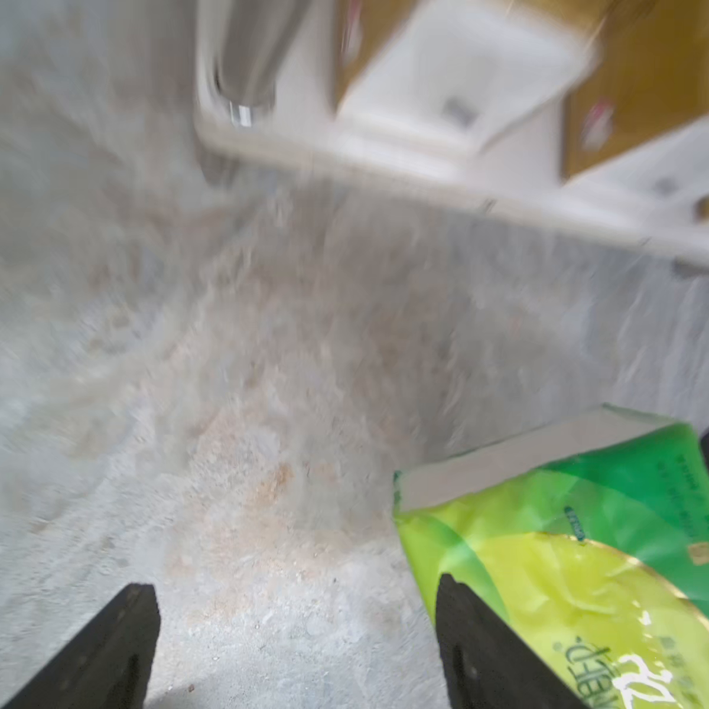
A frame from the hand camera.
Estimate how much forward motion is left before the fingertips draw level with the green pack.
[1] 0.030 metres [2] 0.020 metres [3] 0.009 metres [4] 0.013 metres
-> 1
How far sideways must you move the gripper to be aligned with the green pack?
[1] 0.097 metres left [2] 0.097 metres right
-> 2
